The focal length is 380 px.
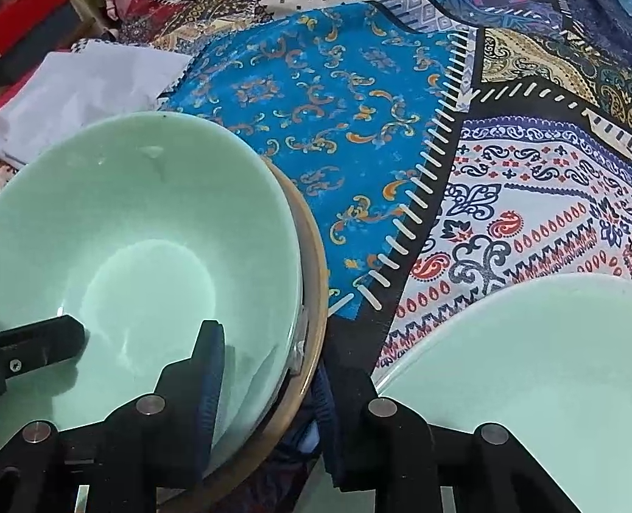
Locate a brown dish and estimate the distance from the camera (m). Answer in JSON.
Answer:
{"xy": [319, 292], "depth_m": 0.105}

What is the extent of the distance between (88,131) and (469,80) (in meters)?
0.232

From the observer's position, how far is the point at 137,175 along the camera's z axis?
0.479 ft

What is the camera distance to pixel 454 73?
22.8 centimetres

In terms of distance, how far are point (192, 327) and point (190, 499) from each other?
75 millimetres

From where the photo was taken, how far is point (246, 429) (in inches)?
3.27

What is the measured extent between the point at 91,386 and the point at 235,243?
0.089 m

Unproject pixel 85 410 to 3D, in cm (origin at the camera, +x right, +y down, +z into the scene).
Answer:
(-9.2, 6.5, 12.4)

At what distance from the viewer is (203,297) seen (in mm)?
145

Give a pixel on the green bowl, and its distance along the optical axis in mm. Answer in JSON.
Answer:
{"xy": [125, 230], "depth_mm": 156}

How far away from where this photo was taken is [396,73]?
0.237m

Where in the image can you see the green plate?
(575, 387)

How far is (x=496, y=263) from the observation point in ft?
0.477

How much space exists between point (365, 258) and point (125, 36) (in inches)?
33.05

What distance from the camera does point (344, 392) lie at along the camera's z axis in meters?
0.087

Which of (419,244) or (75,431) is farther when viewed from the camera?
(419,244)

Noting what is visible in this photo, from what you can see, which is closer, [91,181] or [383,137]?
[91,181]

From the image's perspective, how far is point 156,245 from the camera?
0.156m

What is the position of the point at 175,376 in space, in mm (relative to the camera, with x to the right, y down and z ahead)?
(-34, 30, 85)

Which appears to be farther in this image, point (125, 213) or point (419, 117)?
point (419, 117)
